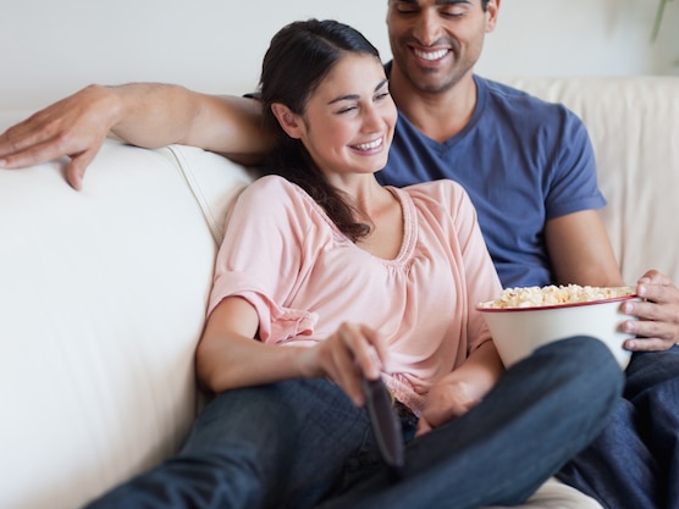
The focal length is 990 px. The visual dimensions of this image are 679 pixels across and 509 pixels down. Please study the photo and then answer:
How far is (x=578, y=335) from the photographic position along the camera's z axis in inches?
51.4

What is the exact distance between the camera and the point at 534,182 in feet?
6.15

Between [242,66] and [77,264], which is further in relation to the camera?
[242,66]

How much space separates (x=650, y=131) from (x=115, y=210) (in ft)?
3.66

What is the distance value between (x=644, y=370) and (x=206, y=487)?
0.77 meters

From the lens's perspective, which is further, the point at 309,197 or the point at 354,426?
the point at 309,197

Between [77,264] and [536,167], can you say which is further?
[536,167]

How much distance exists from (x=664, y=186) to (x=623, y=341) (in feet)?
1.95

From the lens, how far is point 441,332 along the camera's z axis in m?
1.58

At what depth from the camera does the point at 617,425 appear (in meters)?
1.42

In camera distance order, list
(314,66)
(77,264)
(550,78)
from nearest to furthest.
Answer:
(77,264)
(314,66)
(550,78)

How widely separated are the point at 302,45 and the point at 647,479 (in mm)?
853

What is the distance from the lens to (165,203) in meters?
1.55

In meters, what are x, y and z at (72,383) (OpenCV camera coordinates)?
(-0.33, 0.16, 1.23)

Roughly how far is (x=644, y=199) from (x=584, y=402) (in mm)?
935

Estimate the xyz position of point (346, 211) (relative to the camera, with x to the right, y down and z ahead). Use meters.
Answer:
(0.01, -0.07, 1.63)

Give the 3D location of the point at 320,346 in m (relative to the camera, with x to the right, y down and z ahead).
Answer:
(-0.02, 0.11, 1.20)

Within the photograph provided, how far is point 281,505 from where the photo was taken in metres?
1.20

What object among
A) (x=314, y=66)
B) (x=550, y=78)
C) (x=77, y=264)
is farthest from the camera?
(x=550, y=78)

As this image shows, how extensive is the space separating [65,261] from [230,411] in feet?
0.96

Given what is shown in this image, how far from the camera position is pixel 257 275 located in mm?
1498

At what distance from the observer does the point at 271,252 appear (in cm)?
153

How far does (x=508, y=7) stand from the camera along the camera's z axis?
232cm
